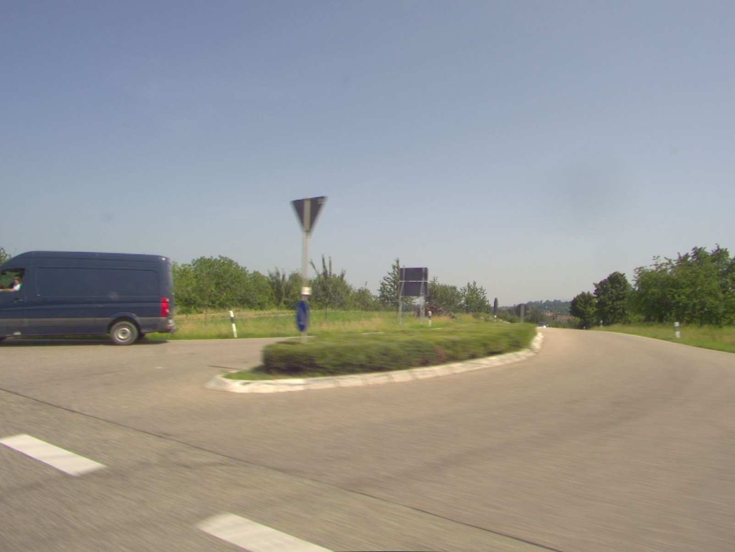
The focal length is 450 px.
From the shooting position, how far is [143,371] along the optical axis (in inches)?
327

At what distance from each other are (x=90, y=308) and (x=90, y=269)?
1.07 m

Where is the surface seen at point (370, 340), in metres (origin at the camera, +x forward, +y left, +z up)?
(8.85, -0.08, -1.22)

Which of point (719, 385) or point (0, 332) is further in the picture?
point (0, 332)

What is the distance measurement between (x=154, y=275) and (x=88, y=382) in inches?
273

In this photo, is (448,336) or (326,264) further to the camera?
(326,264)

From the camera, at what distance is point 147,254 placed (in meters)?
13.8

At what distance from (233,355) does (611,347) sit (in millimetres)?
12712

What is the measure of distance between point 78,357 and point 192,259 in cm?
7014

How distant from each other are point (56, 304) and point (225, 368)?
24.6 ft

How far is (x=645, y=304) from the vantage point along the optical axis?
161 ft

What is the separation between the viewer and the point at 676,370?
31.3 ft

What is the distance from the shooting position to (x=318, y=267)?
111ft

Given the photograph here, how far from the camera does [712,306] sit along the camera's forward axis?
3889 centimetres

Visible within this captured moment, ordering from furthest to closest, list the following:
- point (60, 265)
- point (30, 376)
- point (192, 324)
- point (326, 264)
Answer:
1. point (326, 264)
2. point (192, 324)
3. point (60, 265)
4. point (30, 376)

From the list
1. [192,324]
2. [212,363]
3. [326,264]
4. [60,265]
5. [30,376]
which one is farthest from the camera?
[326,264]

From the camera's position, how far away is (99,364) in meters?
9.04

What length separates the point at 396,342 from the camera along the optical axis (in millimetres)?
8949

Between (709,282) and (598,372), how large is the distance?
3928 cm

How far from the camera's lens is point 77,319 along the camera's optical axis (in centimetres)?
1303

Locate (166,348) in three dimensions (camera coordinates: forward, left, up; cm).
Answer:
(1159, 506, -177)

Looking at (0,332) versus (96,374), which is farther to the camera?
(0,332)

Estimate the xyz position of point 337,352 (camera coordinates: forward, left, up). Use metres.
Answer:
(7.92, 0.51, -1.28)
